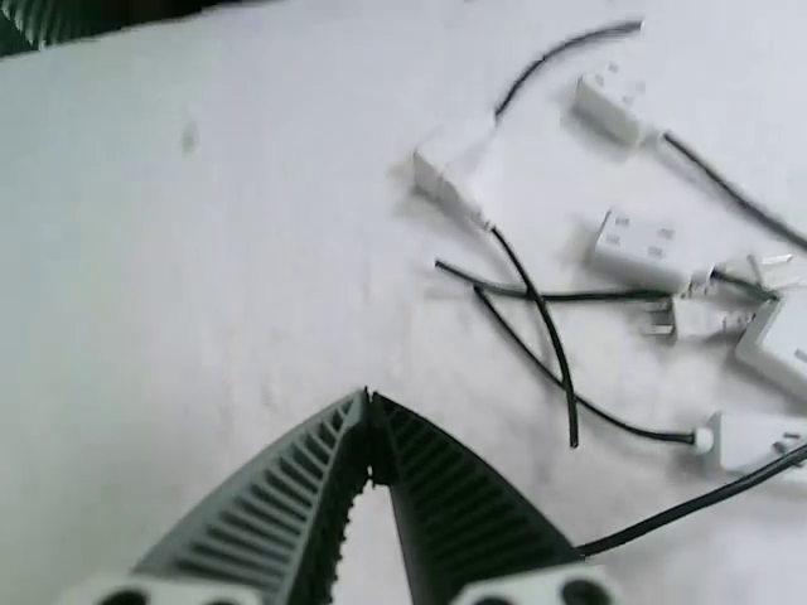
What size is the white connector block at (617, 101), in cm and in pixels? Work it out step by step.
True size ≈ 4.2 cm
Edge pixels: (582, 77), (641, 118)
Size in pixels = √((641 − 582)² + (118 − 77)²) = 72 px
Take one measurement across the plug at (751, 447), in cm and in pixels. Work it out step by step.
True size ≈ 2.4 cm
Edge pixels: (751, 414), (751, 470)
Size in pixels = 470 − 414 = 56 px
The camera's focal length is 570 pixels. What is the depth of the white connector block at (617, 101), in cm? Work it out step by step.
Depth = focal length × true size / size in pixels = 570 × 4.2 / 72 = 33.2 cm
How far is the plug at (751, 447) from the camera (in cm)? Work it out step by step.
Depth = focal length × true size / size in pixels = 570 × 2.4 / 56 = 24.4 cm
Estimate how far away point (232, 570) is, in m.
0.08
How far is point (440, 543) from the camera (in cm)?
8.8
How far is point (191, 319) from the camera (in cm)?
32.7
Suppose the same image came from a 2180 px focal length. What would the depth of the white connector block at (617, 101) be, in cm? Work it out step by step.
Depth = focal length × true size / size in pixels = 2180 × 4.2 / 72 = 127.2 cm
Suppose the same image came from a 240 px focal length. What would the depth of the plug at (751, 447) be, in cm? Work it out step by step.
Depth = focal length × true size / size in pixels = 240 × 2.4 / 56 = 10.3 cm
